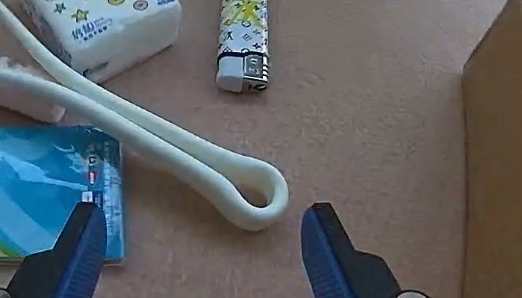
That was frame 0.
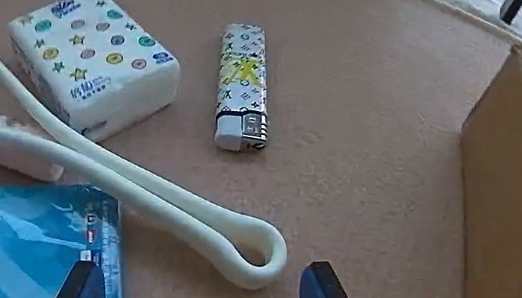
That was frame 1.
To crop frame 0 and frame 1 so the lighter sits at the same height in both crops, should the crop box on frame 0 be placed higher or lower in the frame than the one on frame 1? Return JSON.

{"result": "higher"}

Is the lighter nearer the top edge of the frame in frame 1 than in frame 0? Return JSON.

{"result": "no"}

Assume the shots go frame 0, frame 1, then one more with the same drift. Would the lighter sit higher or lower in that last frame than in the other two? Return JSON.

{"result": "lower"}

